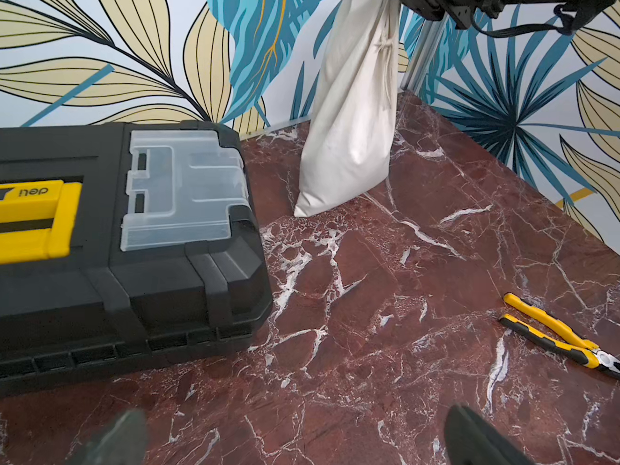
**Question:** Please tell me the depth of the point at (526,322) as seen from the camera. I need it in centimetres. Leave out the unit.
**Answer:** 46.9

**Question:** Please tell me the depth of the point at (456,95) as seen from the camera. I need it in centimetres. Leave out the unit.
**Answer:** 78.6

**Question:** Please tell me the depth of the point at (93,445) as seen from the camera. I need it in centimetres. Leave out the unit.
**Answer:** 7.1

